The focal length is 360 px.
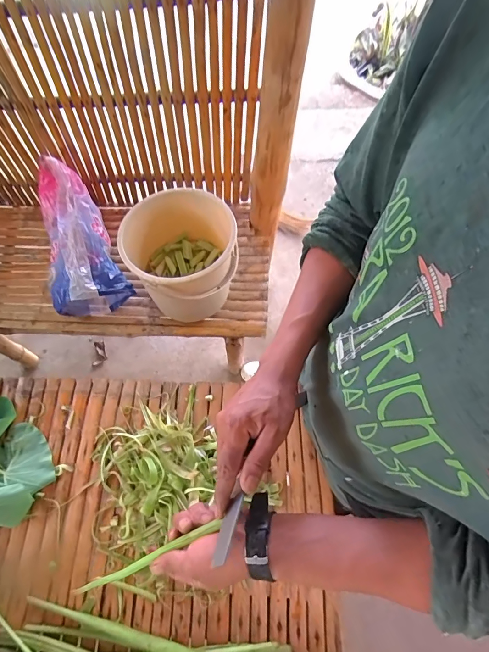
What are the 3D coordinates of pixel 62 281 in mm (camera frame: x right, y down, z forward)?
(-543, -122, 1029)

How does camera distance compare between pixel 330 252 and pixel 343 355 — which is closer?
pixel 343 355

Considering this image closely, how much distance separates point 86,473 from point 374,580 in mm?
512

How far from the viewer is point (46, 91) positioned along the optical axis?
3.476 ft

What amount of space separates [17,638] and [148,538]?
24.7 cm

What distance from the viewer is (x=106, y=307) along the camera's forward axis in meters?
1.198

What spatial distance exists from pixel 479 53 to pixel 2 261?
1.447m

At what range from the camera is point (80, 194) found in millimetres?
1141

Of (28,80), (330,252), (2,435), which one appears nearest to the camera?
(330,252)

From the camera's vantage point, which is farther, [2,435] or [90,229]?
[90,229]

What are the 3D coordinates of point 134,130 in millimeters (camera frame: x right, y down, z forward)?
(-360, -607, 1184)

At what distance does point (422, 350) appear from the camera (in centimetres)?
26.3

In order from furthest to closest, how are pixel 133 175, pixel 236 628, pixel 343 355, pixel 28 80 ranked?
1. pixel 133 175
2. pixel 28 80
3. pixel 236 628
4. pixel 343 355

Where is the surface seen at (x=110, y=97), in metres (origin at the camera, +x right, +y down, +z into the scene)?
(-0.398, -0.650, 1.087)

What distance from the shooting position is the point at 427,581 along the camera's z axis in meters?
0.313

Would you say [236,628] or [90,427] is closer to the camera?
[236,628]

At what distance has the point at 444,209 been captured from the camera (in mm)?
239

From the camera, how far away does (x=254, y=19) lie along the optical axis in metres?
0.949

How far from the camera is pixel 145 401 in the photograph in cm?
68.1

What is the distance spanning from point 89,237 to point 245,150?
22.72 inches

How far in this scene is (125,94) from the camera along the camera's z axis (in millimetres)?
1099

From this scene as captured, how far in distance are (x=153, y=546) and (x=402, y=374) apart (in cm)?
51.0

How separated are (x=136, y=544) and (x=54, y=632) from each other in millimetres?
178
